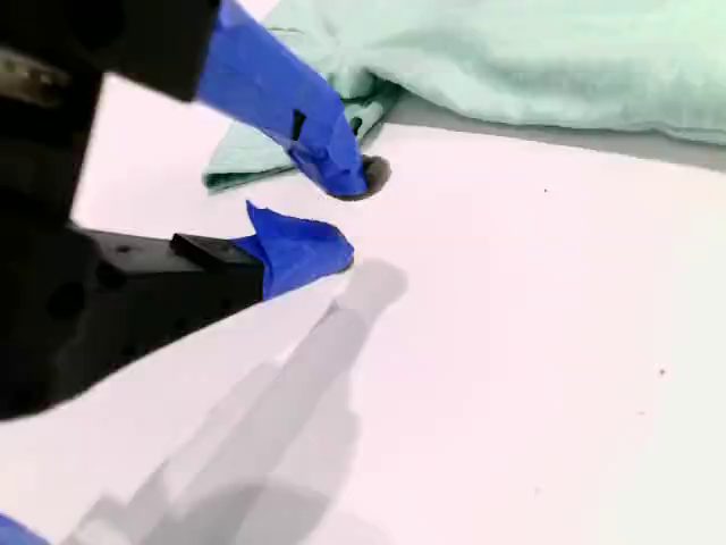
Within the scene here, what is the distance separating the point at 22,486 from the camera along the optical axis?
160 mm

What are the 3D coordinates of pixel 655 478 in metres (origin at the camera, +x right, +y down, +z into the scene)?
(0.054, 0.048, 0.102)

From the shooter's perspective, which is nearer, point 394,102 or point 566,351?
point 566,351

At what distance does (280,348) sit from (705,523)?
0.378 ft

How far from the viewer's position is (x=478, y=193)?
0.169 metres

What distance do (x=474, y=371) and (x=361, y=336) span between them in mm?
38

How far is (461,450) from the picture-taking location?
0.384 ft

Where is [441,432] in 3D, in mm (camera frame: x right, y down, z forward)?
(13, 46, 121)

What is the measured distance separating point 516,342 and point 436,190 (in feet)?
0.242

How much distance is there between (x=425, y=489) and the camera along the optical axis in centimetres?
11.5

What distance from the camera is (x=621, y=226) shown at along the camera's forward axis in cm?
13.9

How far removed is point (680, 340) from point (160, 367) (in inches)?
6.20

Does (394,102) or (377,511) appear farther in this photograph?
(394,102)

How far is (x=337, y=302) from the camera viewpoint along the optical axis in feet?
0.527

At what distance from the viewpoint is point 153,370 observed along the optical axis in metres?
0.171

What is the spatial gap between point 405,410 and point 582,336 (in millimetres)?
50

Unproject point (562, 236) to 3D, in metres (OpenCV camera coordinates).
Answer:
(0.051, -0.008, 0.144)

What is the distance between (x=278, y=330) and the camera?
16.2cm

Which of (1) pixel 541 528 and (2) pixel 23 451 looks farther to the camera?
(2) pixel 23 451

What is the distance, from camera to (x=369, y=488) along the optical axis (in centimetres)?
12.1
